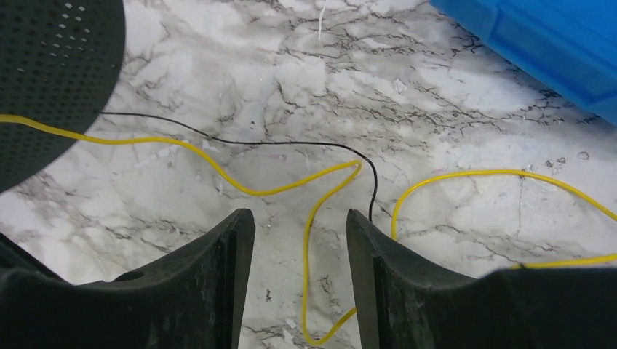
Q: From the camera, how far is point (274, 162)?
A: Around 24.6cm.
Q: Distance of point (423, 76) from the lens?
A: Around 22.0cm.
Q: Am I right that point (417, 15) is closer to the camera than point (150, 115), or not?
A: Yes.
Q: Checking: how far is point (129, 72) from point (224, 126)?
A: Around 11.6cm.
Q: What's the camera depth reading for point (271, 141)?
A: Around 24.8cm.
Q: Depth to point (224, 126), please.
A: Around 26.0cm.
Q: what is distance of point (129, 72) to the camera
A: Around 29.0cm.
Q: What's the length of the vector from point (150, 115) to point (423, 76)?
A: Around 22.9cm.
